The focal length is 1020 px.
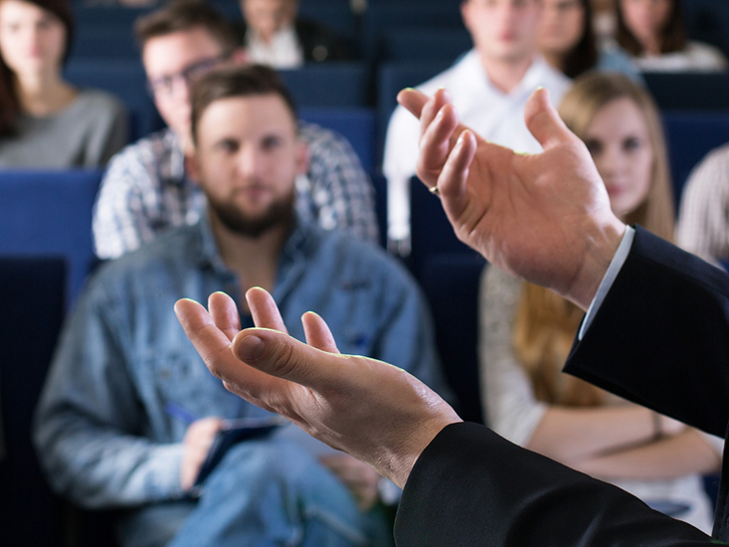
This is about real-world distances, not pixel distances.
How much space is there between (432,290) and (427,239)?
1.15 feet

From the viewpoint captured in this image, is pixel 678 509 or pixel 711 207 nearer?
pixel 678 509

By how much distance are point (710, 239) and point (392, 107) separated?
0.88 m

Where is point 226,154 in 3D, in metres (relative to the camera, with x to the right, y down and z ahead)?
(-0.19, -0.17, 1.42)

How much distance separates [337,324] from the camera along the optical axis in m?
1.30

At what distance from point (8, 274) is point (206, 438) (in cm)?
42

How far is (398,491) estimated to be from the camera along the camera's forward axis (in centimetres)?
124

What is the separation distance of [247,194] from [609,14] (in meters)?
2.41

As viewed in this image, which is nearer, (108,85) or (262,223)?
(262,223)

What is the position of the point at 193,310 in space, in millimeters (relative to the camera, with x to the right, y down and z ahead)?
(-83, 18, 495)

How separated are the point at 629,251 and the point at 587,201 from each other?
5 cm

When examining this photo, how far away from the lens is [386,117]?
104 inches

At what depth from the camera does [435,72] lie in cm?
264

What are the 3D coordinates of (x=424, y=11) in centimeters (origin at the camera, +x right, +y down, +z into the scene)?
(22, -96, 379)

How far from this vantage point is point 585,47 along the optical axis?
8.27 feet

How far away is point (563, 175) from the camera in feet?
2.12

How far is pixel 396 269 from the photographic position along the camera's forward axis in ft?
4.46

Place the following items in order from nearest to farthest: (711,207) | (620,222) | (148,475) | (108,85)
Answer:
1. (620,222)
2. (148,475)
3. (711,207)
4. (108,85)

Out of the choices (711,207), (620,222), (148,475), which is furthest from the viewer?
(711,207)

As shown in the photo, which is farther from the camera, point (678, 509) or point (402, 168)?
point (402, 168)

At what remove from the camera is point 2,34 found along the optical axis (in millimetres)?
2170

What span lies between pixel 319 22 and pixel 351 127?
122 centimetres

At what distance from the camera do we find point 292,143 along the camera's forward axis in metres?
1.45
